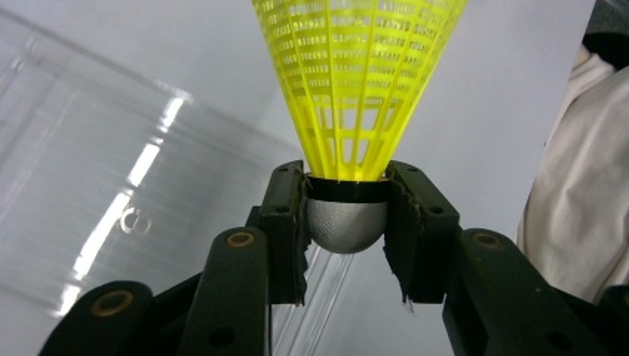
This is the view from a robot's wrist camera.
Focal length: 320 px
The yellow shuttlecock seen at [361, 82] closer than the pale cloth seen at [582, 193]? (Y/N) Y.
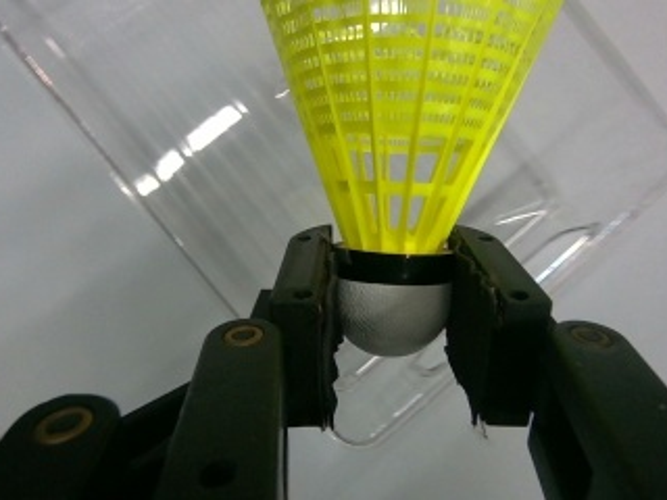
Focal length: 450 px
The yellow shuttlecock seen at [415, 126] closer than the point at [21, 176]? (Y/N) Y.
